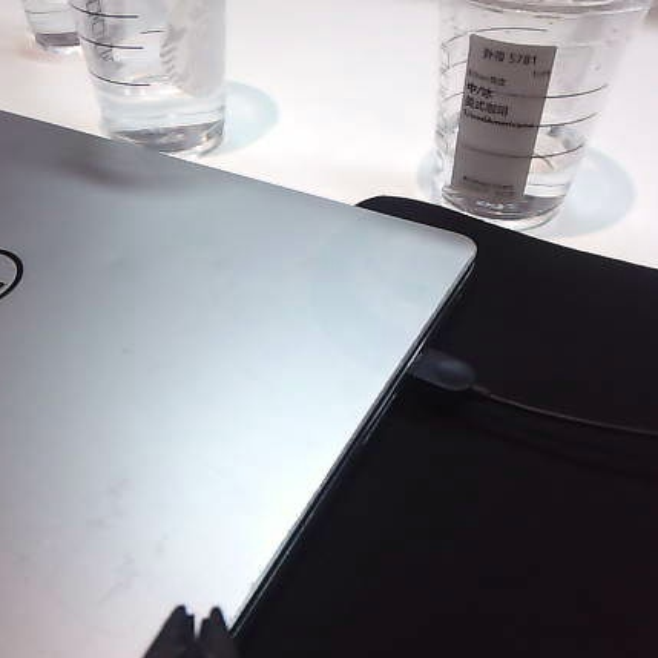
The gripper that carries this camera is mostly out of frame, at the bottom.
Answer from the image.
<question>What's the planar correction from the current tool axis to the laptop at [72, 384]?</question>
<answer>5.5 centimeters left, then 3.9 centimeters down</answer>
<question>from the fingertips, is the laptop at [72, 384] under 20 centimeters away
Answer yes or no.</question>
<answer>yes</answer>
